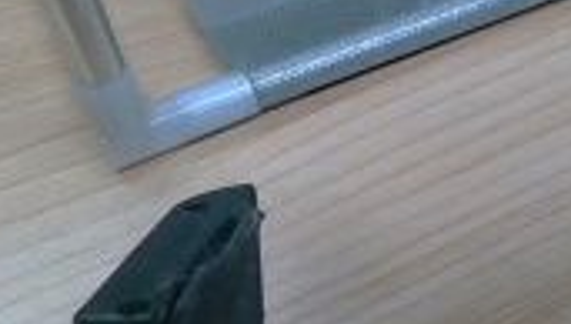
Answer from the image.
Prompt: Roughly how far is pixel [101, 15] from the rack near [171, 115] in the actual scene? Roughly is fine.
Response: 3 cm.

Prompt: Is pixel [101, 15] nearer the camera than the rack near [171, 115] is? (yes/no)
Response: Yes.

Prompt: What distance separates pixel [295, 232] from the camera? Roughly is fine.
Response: 16 cm.

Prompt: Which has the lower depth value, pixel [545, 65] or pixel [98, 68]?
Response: Pixel [98, 68].

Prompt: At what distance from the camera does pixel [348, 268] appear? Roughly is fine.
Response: 15 cm.

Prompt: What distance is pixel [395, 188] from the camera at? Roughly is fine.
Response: 17 cm.

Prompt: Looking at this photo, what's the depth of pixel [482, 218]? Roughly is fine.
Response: 16 cm.

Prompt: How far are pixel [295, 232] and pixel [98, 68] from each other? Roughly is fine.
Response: 5 cm.

